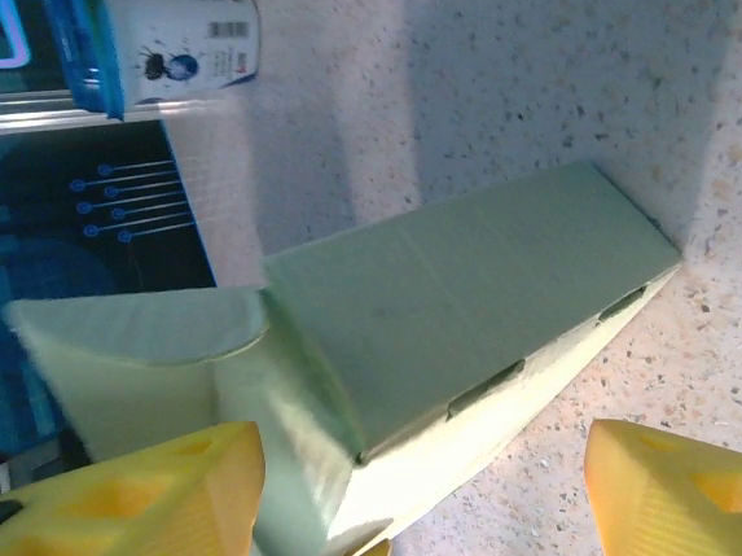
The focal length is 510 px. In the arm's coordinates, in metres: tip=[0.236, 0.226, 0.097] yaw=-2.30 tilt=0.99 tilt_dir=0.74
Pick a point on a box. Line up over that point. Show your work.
Box: pixel (402, 345)
Where the gripper would land: (423, 449)
Gap right in the picture: about -0.008 m
Gap up in the picture: about 0.018 m
Picture right, in the arm's axes = (cos(yaw), sin(yaw)) = (cos(-2.30), sin(-2.30)) = (-0.666, -0.746)
Picture up, in the arm's axes = (-sin(yaw), cos(yaw)) = (0.746, -0.666)
Move = gap right * picture right + gap up * picture up = -0.008 * (-0.666, -0.746) + 0.018 * (0.746, -0.666) = (0.019, -0.006) m
New position = tip + move = (0.236, 0.226) + (0.019, -0.006) = (0.255, 0.220) m
Length of the move = sqrt(0.019^2 + (-0.006)^2) = 0.01992 m
Already lined up (within 0.02 m)? 0.01992 < 0.02, so yes
